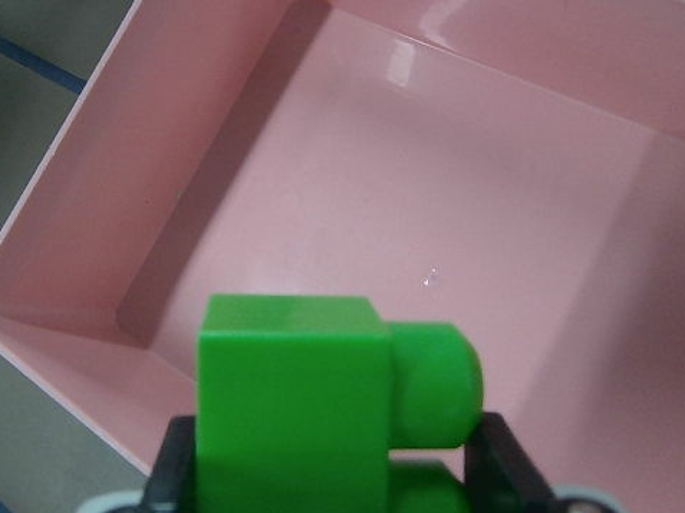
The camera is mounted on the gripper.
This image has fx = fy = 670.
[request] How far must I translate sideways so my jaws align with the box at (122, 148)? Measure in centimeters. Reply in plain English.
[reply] It comes to 9.3 centimetres left.
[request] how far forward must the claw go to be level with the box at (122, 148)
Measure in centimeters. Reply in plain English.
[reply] Roughly 18.3 centimetres ahead of the tips.
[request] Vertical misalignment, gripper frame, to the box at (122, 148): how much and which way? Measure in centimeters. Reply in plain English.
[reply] Roughly 6.7 centimetres up.
